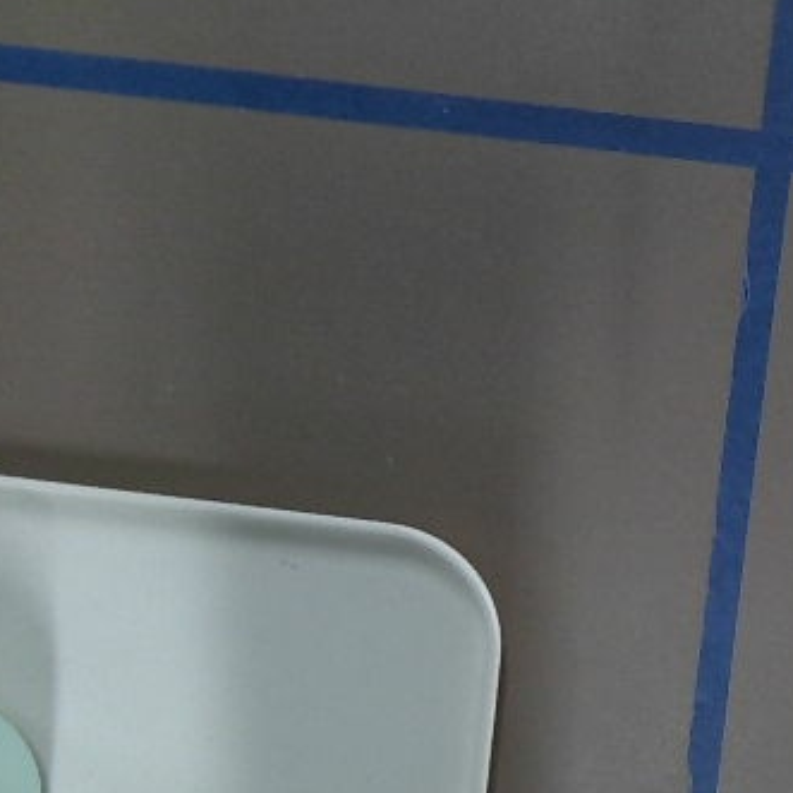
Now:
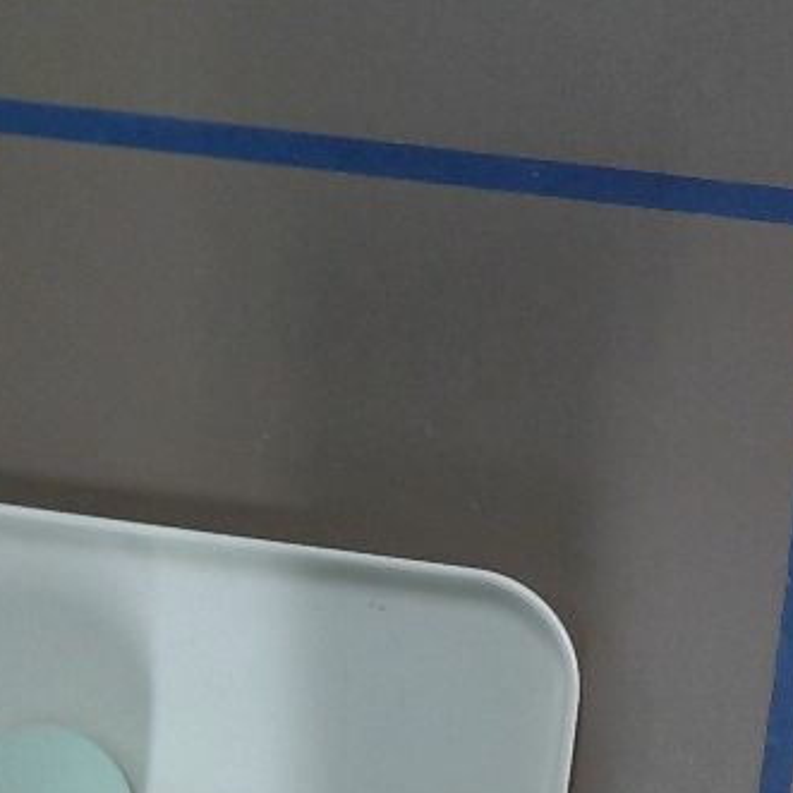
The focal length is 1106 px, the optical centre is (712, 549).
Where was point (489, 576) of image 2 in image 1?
[404, 530]
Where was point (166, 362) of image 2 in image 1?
[60, 311]
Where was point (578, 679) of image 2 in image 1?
[500, 637]
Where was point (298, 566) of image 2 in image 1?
[204, 523]
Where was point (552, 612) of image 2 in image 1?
[472, 568]
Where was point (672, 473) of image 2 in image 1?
[594, 423]
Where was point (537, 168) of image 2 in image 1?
[447, 104]
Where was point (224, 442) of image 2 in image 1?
[123, 394]
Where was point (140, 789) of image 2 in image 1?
[45, 758]
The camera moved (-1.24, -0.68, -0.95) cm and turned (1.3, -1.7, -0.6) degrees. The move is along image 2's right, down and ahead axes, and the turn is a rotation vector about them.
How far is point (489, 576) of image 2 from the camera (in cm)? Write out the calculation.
Same point in image 1: (404, 530)
Lens distortion: small
With the camera's turn undone = (404, 530) rotated by (-1.3, 1.7, 0.6) degrees = (439, 552)
Parallax in x = 439 - 489 = -50 px
Pixels from centre = 439 - 712 = -273 px
Depth = (focal length · move right - pixels from centre · move ahead) / parallax = (1106 · (-1.24) - (-273) · (-0.95)) / (-50) = (-1371.44 - 259.35) / (-50) = -1630.79 / (-50) = 32.6 cm
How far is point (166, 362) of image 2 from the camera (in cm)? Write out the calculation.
Same point in image 1: (60, 311)
Lens distortion: small
With the camera's turn undone = (60, 311) rotated by (-1.3, 1.7, 0.6) degrees = (109, 334)
Parallax in x = 109 - 166 = -57 px
Pixels from centre = 109 - 712 = -603 px
Depth = (focal length · move right - pixels from centre · move ahead) / parallax = (1106 · (-1.24) - (-603) · (-0.95)) / (-57) = (-1371.44 - 572.85) / (-57) = -1944.29 / (-57) = 34.1 cm
